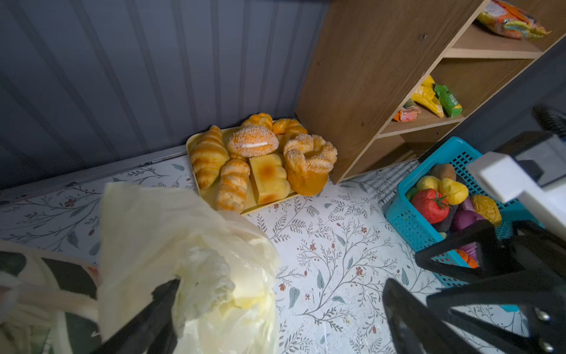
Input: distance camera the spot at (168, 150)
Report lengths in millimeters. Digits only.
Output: 466
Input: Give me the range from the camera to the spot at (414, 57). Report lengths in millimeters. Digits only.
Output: 286
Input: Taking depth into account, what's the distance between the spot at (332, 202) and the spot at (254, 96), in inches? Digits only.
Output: 12
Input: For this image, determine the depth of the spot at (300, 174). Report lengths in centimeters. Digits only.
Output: 42
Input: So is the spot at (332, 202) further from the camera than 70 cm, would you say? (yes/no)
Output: no
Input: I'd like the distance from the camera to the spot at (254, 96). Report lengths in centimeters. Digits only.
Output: 50
